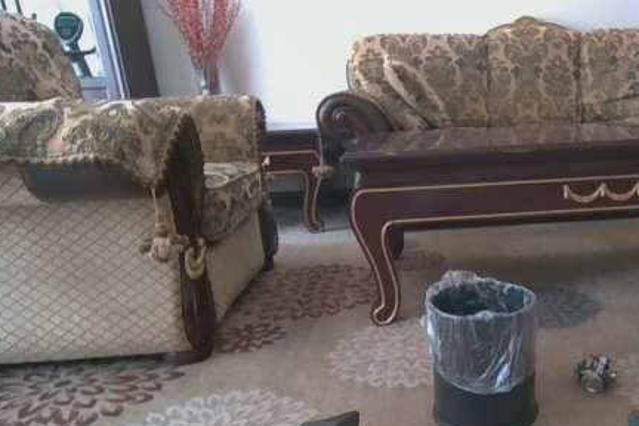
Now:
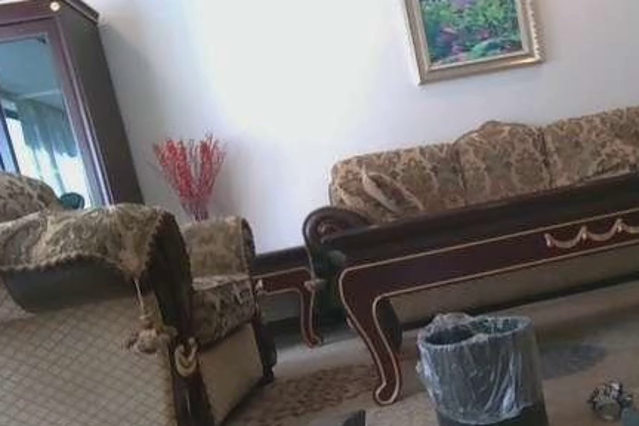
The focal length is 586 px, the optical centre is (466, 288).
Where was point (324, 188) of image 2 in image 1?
[343, 62]
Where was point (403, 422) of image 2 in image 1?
[397, 350]
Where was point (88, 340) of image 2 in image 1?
[100, 233]
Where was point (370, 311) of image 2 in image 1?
[379, 235]
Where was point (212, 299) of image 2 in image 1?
[223, 198]
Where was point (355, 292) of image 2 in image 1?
[366, 214]
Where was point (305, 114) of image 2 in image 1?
out of view
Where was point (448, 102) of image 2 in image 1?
out of view
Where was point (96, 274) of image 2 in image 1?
[113, 177]
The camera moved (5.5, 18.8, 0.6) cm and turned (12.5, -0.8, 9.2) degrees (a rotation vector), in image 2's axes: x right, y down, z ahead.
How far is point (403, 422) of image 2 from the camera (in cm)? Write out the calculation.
Match in image 1: (397, 350)
Lens distortion: small
Without the rotation = (397, 350) rotated by (-12.5, 0.8, -9.2) degrees = (424, 494)
Shift in y = 494 - 422 = 72 px
Pixels from centre = 494 - 288 = 206 px
Depth = (focal length * move down - pixels from centre * move ahead) / shift = (586 * 18.8 - 206 * 0.6) / 72 = (11016.8 - 123.6) / 72 = 10893.2 / 72 = 151.3 cm
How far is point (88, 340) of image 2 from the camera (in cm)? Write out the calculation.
Match in image 1: (100, 233)
Lens distortion: small
Without the rotation = (100, 233) rotated by (-12.5, 0.8, -9.2) degrees = (112, 420)
Shift in y = 420 - 340 = 80 px
Pixels from centre = 420 - 288 = 132 px
Depth = (focal length * move down - pixels from centre * move ahead) / shift = (586 * 18.8 - 132 * 0.6) / 80 = (11016.8 - 79.2) / 80 = 10937.6 / 80 = 136.7 cm
